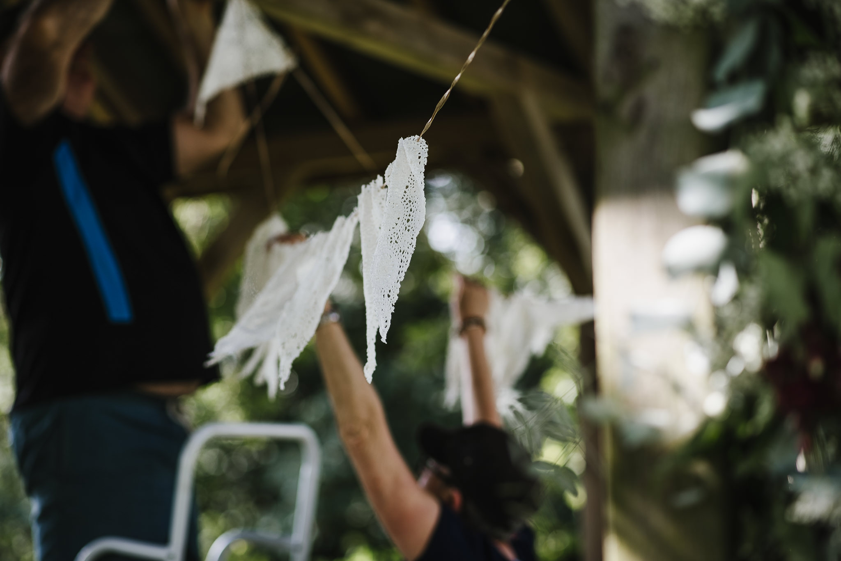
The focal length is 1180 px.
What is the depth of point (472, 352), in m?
2.211
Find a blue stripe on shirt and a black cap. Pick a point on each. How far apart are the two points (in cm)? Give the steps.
Blue stripe on shirt: pixel (93, 235), depth ≈ 211.8 cm
Black cap: pixel (486, 474), depth ≈ 200.4 cm
Gap in the image plane ≈ 81.3 cm
Depth gap = 211.8 - 200.4 = 11.4 cm
Straight-line distance = √(gap in the image plane² + depth gap²) = √(81.3² + 11.4²) = 82.1 cm
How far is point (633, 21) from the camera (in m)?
2.229
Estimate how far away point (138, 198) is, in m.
2.230
